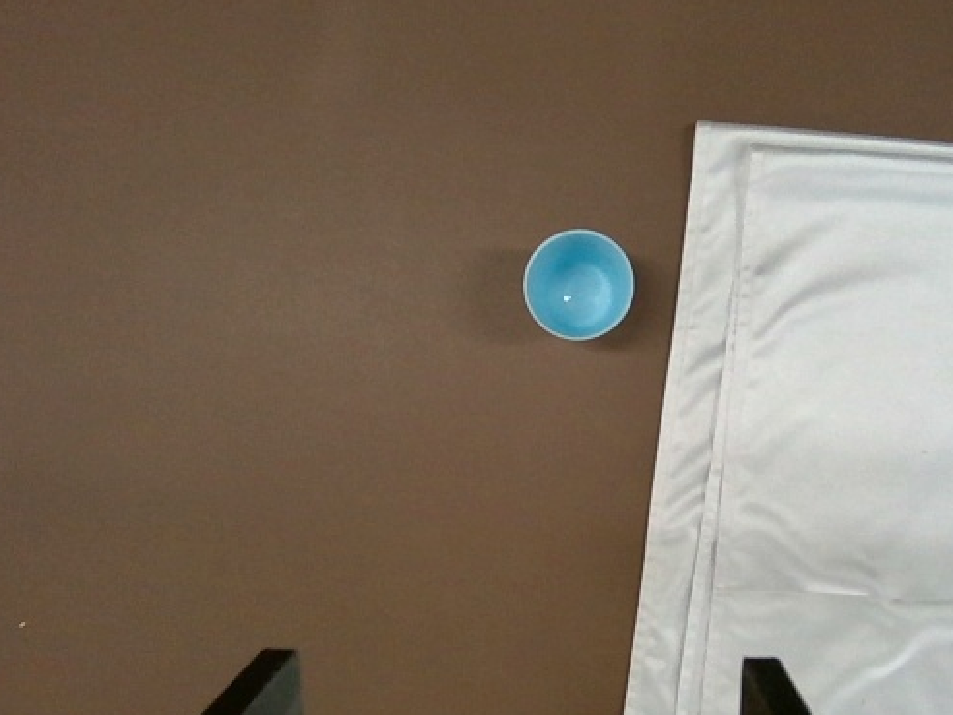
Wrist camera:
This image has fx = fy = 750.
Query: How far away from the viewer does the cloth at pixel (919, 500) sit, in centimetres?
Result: 60.5 cm
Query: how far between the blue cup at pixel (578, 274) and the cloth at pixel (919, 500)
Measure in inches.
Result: 13.0 in
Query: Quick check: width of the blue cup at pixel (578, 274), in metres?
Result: 0.086 m
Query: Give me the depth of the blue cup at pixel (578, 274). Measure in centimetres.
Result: 60.1 cm
